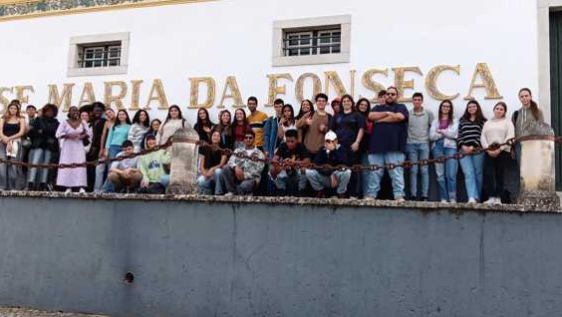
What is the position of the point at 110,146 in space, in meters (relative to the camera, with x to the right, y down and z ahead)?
(-2.62, -0.19, 9.32)

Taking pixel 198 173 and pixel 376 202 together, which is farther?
pixel 198 173

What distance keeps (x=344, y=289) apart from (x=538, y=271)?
73.6 inches

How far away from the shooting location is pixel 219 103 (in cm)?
974

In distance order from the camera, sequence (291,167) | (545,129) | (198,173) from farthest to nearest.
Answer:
(198,173) > (291,167) > (545,129)

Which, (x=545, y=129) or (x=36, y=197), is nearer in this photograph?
(x=545, y=129)

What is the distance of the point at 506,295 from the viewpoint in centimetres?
557

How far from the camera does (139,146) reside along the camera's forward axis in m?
9.16

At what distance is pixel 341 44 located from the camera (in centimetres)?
923

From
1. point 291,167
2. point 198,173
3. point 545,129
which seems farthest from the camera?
point 198,173

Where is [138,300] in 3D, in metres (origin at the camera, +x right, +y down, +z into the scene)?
(-1.61, 1.60, 6.88)

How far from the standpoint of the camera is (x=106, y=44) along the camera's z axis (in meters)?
10.9

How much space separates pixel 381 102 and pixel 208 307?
11.4 ft

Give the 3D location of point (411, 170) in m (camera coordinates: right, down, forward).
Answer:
(1.70, 0.16, 7.78)

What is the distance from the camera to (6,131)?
9159 mm

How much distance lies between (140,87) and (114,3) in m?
1.72

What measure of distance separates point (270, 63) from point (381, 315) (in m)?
4.87

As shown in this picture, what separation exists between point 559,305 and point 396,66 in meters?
4.44

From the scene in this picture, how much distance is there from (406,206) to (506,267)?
1094 millimetres

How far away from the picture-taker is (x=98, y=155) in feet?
31.0

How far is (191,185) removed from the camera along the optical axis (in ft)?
22.6

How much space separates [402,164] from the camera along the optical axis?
6336 mm

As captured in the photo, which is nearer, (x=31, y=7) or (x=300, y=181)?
(x=300, y=181)
